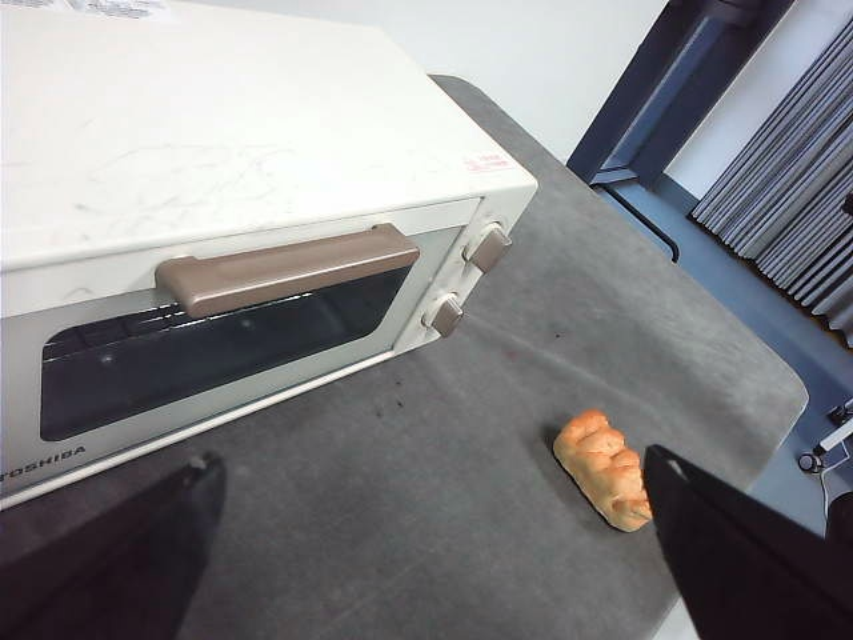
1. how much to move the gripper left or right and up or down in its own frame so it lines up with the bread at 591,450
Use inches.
5.2 right, 8.4 down
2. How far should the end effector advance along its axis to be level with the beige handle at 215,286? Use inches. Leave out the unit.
5.4
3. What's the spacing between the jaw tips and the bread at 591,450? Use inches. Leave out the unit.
16.7
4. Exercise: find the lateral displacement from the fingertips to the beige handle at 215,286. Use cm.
9.3 left
